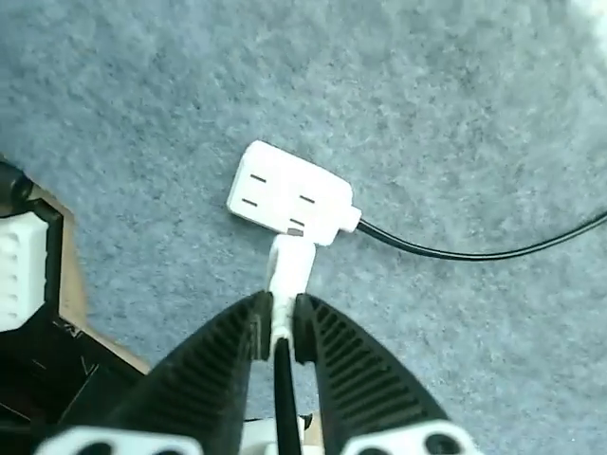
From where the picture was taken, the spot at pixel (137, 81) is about 18.0 centimeters away.
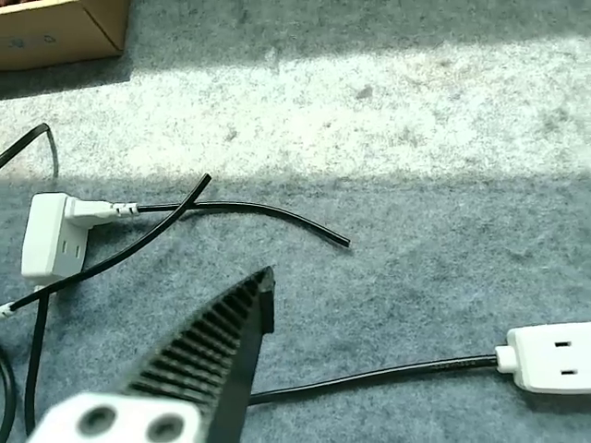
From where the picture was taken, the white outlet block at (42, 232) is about 23.0 centimeters away.
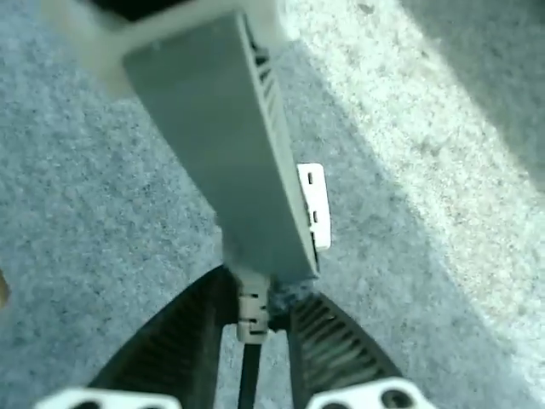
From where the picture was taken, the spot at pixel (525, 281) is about 24.3 centimeters away.
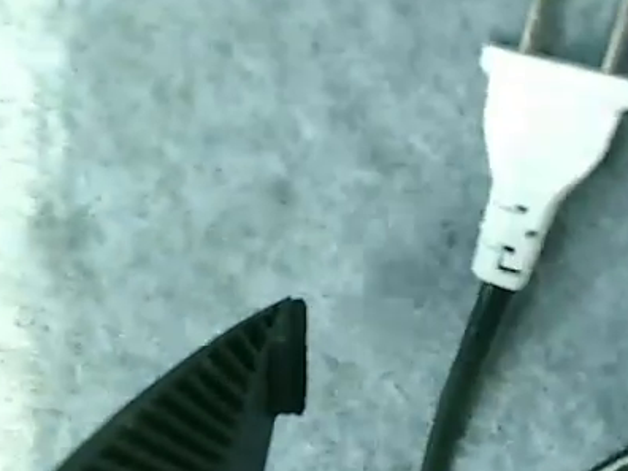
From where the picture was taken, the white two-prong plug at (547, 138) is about 11.3 centimeters away.
